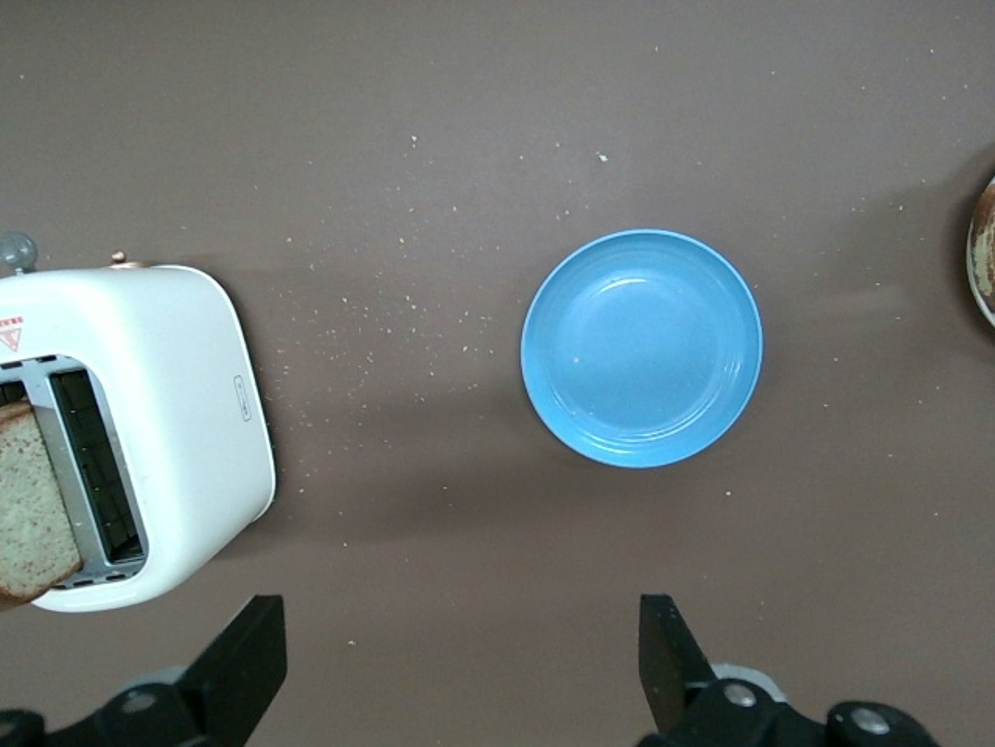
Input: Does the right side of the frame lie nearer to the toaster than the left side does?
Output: No
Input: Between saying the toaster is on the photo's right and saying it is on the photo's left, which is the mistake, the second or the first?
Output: The first
